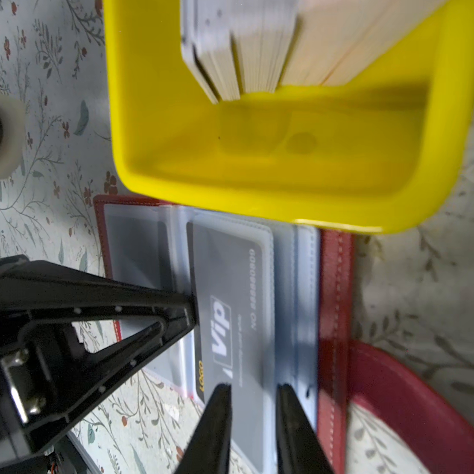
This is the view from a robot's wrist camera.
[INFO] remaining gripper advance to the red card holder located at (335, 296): 13 mm.
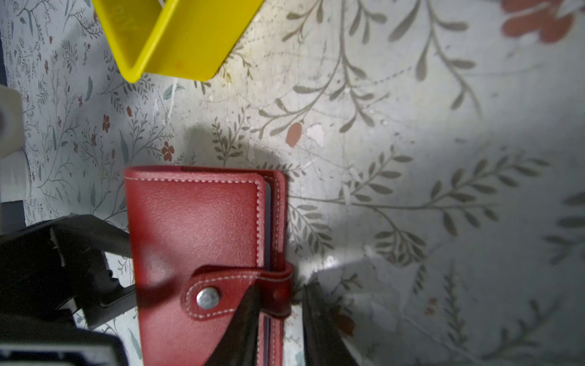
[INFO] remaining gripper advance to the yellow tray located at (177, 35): 32 mm.
